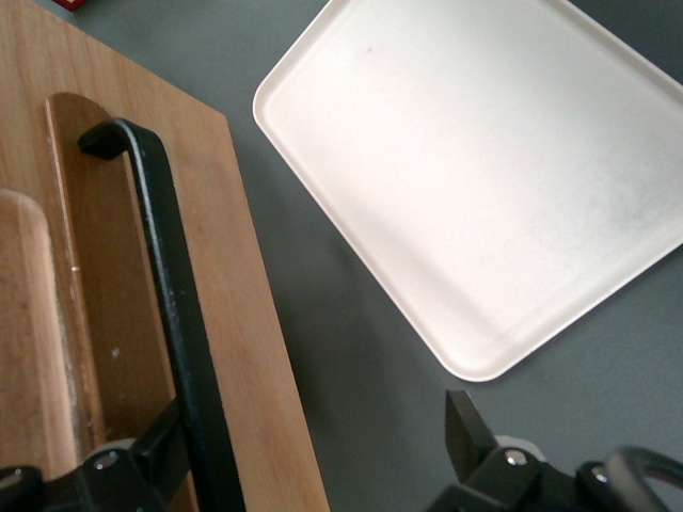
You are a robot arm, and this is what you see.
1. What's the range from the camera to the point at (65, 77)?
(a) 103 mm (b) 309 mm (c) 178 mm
(c) 178 mm
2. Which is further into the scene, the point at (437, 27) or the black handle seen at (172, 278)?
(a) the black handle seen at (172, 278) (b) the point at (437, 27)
(b) the point at (437, 27)
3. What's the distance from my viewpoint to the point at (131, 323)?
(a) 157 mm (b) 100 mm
(a) 157 mm
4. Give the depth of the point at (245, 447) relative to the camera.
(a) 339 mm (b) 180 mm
(b) 180 mm
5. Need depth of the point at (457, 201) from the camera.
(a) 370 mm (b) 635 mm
(a) 370 mm
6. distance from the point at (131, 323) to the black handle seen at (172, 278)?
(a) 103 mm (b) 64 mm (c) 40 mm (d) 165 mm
(c) 40 mm
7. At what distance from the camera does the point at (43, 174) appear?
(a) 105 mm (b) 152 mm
(b) 152 mm
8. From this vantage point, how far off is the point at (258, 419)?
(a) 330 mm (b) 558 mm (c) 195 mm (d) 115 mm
(c) 195 mm
